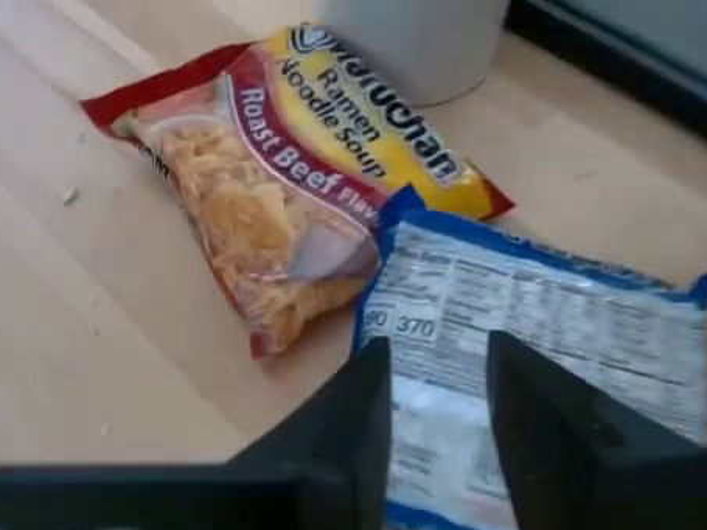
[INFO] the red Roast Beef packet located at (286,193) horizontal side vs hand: left
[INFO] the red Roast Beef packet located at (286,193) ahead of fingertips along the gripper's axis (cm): 9.1
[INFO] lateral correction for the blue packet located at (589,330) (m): right 0.055
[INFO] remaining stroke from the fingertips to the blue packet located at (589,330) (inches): 2.1
